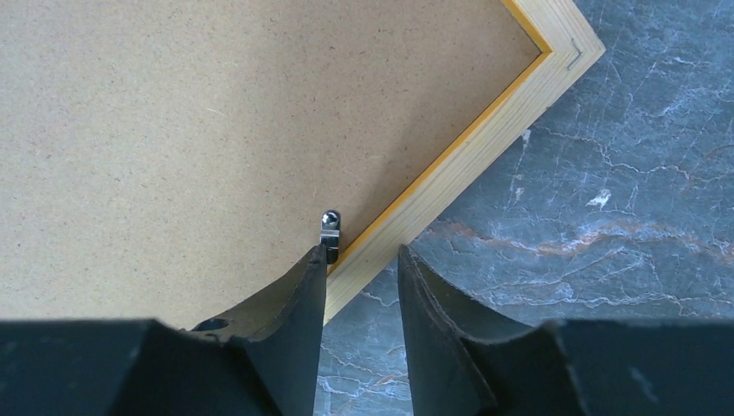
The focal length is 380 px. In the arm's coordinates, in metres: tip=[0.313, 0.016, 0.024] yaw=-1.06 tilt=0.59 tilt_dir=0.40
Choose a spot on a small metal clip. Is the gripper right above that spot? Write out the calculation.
Small metal clip: pixel (332, 217)
Where the gripper would land: (360, 242)
Gap right in the picture ~ -0.011 m
Gap up in the picture ~ 0.011 m
Picture right, in the arm's axes = (cos(yaw), sin(yaw)) = (cos(-1.06), sin(-1.06)) = (0.489, -0.872)
Picture up, in the arm's axes = (-sin(yaw), cos(yaw)) = (0.872, 0.489)
Move = gap right * picture right + gap up * picture up = -0.011 * (0.489, -0.872) + 0.011 * (0.872, 0.489) = (0.004, 0.015) m
New position = tip + move = (0.313, 0.016) + (0.004, 0.015) = (0.317, 0.031) m
Distance to move = sqrt(0.004**2 + 0.015**2) = 0.016 m
Lined up (within 0.02 m)? 0.016 < 0.02, so yes
